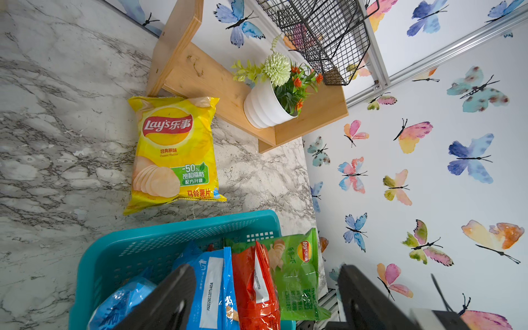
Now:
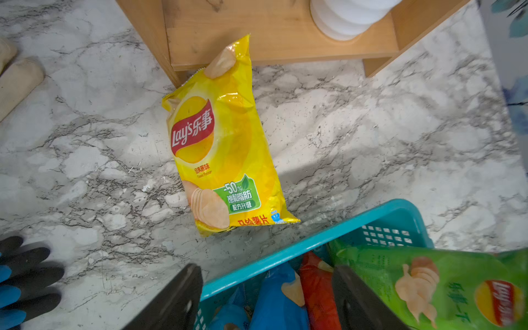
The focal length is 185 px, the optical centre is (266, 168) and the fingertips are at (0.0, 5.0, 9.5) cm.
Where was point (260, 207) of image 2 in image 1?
[208, 183]
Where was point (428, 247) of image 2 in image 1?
[281, 236]
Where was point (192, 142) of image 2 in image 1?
[166, 132]
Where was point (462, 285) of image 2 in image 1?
[293, 247]
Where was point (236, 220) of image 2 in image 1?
[186, 190]
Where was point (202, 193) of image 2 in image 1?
[156, 169]
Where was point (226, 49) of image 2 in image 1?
[206, 97]
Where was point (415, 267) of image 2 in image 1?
[275, 244]
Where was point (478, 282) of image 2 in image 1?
[298, 244]
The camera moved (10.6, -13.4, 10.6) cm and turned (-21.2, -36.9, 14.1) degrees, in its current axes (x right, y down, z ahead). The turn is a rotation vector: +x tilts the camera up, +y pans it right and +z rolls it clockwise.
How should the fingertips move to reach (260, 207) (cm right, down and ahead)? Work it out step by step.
Match in image 1: (208, 183)
Lens distortion: small
Without the rotation = (208, 183) rotated by (21.2, 36.9, -14.1) degrees = (328, 110)
Shift in y = 110 - 207 = -97 px
Pixels from centre = 110 - 168 = -58 px
Depth = (focal length * move down - pixels from centre * move ahead) / shift = (185 * (-13.4) - (-58) * 10.6) / (-97) = (-2479 - (-614.8)) / (-97) = -1864.2 / (-97) = 19.2 cm
Right of the camera ≈ -0.6 cm
Down from the camera ≈ 3.8 cm
From the fingertips = (right, down, depth) - fingertips = (-0.6, 3.8, 19.2) - (0.0, 5.0, 9.5) = (-0.6, -1.2, 9.7) cm
Between the fingers? no
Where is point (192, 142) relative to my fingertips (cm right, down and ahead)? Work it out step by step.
Match in image 1: (166, 132)
Lens distortion: small
Without the rotation = (166, 132) rotated by (21.2, 36.9, -14.1) degrees = (276, 73)
Shift in x = 276 - 192 = 84 px
Pixels from centre = 276 - 266 = 10 px
Depth = (focal length * move right - pixels from centre * move ahead) / shift = (185 * 10.6 - 10 * 10.6) / 84 = (1961 - 106) / 84 = 1855 / 84 = 22.1 cm
Right of the camera ≈ -8.8 cm
Down from the camera ≈ -2.9 cm
From the fingertips = (right, down, depth) - fingertips = (-8.8, -2.9, 22.1) - (0.0, 5.0, 9.5) = (-8.8, -7.9, 12.6) cm
Between the fingers? no
